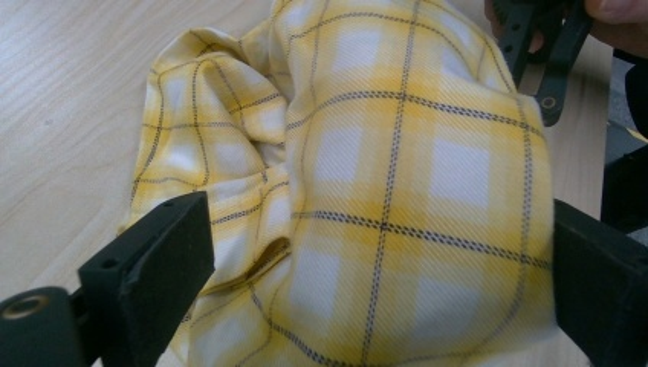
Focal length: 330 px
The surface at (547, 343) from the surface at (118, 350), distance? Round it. 18 cm.
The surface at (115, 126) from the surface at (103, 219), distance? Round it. 5 cm.
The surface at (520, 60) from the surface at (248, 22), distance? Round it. 16 cm.
